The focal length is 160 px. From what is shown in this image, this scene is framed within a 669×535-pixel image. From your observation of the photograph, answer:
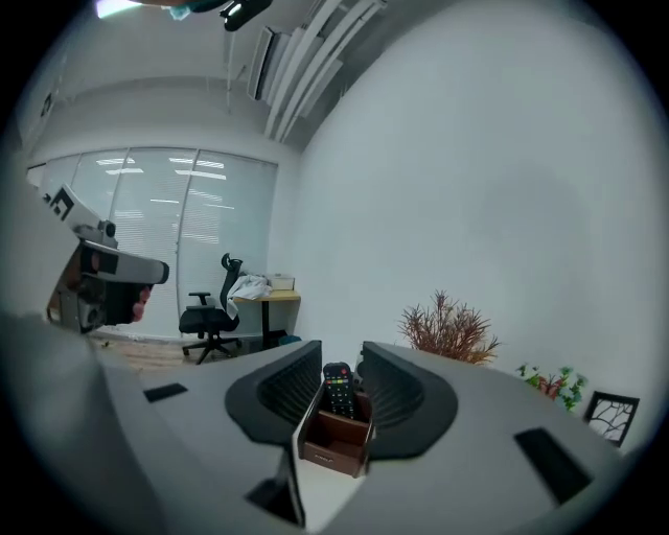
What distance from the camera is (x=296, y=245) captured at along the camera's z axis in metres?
1.655

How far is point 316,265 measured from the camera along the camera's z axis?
1.177m

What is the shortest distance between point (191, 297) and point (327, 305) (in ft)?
5.656

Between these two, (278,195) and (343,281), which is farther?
(278,195)

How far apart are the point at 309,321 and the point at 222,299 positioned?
1.055 m

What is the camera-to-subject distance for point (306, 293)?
1321mm

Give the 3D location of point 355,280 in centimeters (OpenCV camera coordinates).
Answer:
(8.9, 7.2, 75.8)

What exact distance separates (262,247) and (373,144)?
167.9cm

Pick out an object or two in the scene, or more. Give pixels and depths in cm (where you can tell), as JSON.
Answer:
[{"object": "remote control", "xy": [338, 388], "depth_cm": 22.5}, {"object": "brown box", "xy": [332, 439]}]

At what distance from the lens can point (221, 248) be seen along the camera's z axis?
5.331 ft

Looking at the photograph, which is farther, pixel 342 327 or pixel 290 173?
pixel 290 173

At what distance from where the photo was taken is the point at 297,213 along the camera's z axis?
5.774ft

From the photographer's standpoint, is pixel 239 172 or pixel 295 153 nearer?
pixel 239 172

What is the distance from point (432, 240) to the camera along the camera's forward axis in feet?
1.451

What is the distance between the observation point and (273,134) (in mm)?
1715

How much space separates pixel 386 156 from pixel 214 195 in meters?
1.959

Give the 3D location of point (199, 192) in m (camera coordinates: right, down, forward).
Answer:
(-1.657, -0.875, 1.435)

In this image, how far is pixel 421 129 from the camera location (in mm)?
451
